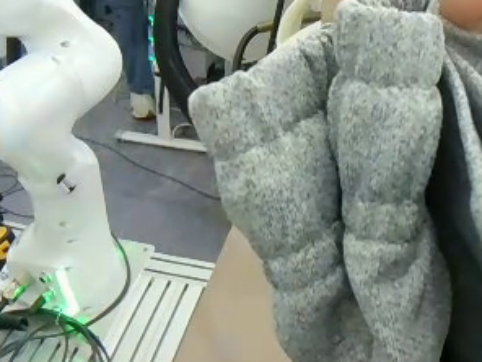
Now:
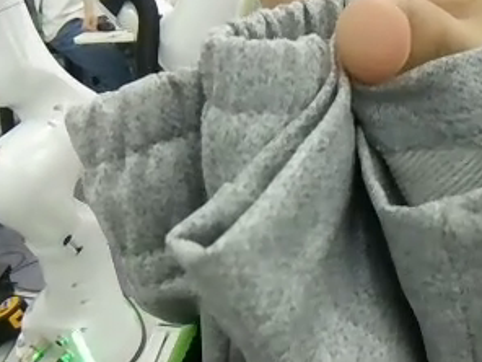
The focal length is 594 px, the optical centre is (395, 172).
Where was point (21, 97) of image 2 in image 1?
[31, 29]
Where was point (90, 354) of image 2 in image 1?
[72, 294]
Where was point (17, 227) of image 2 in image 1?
[10, 161]
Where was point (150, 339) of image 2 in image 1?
[134, 285]
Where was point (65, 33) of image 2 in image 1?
out of view
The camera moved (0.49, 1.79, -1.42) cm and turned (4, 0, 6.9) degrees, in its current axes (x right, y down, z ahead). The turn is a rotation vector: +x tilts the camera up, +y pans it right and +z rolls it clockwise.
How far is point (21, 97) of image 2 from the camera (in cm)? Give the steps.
Same point in image 1: (31, 29)
Lens distortion: too large to triangulate
Depth: about 63.5 cm
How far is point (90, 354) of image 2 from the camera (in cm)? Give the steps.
Same point in image 1: (72, 294)
Lens distortion: too large to triangulate
Depth: about 75.1 cm
